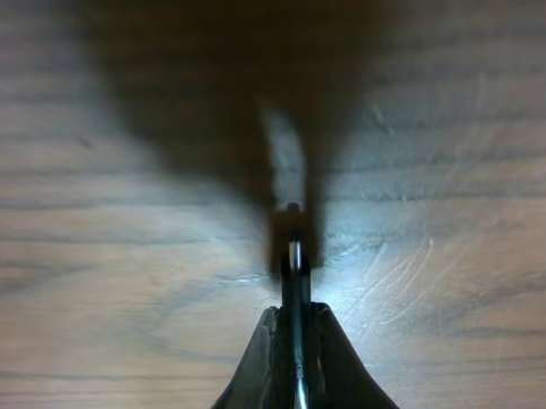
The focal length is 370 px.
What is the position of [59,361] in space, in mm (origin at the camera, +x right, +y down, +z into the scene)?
(-75, 56, 132)

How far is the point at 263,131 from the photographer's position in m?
0.065

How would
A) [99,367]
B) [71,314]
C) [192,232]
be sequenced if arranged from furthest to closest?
[99,367]
[71,314]
[192,232]

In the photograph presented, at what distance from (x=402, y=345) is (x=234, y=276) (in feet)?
0.219

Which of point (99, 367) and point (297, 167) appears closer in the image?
point (297, 167)

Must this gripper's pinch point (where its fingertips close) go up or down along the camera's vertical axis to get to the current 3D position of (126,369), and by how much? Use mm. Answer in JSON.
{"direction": "down", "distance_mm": 27}

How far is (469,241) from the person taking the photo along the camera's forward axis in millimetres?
85

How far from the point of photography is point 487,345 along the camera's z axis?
0.125m

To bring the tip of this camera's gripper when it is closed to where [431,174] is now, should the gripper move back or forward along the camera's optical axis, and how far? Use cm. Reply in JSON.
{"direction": "back", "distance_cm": 2.4}

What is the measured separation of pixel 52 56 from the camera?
55 millimetres

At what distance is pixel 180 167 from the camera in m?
0.071

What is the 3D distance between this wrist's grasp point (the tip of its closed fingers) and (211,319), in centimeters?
2.8

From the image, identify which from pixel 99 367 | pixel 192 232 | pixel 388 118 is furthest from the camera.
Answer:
pixel 99 367

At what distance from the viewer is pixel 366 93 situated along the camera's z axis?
0.196ft

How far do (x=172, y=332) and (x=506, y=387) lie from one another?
0.144 metres

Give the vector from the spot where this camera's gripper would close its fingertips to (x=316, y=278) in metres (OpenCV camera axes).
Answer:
(0.008, -0.016, -0.003)

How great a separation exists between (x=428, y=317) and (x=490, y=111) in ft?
0.233

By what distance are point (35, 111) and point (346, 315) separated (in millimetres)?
88

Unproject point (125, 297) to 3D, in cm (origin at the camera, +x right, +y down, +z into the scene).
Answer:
(-4.0, 2.5, 10.2)

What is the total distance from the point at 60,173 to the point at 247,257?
43 millimetres

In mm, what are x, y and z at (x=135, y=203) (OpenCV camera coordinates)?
(-28, 0, 77)

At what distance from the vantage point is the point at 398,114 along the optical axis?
6.1 cm

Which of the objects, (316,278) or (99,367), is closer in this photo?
(316,278)

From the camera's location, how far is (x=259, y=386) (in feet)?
0.199

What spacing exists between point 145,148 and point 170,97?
1.2 centimetres

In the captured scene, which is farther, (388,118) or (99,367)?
(99,367)

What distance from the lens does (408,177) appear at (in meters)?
0.071
